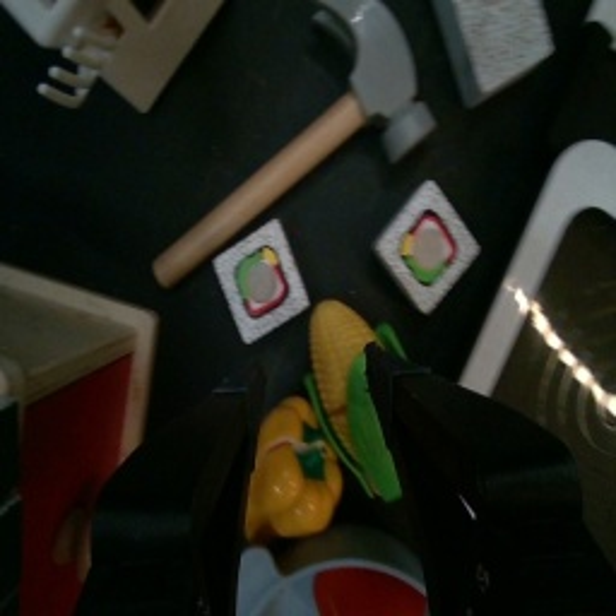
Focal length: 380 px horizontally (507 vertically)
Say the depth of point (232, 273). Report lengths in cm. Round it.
roughly 21 cm
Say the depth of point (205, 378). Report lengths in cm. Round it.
roughly 23 cm
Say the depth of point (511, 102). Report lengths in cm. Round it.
roughly 22 cm
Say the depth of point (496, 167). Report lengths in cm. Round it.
roughly 22 cm
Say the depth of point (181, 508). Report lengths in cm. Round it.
roughly 7 cm
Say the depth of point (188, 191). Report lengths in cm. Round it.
roughly 22 cm
